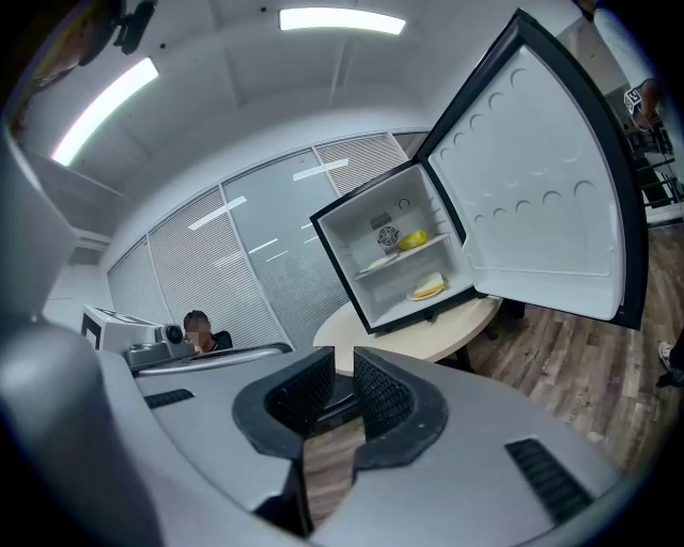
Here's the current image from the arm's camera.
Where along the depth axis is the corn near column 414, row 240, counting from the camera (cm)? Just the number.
52.9
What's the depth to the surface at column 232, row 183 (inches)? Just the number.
55.2
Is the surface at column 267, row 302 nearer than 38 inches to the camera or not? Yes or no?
no
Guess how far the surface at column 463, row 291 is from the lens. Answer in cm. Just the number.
43.6
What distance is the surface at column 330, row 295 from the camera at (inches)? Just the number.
59.7
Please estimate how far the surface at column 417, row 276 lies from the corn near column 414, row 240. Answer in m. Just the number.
0.192
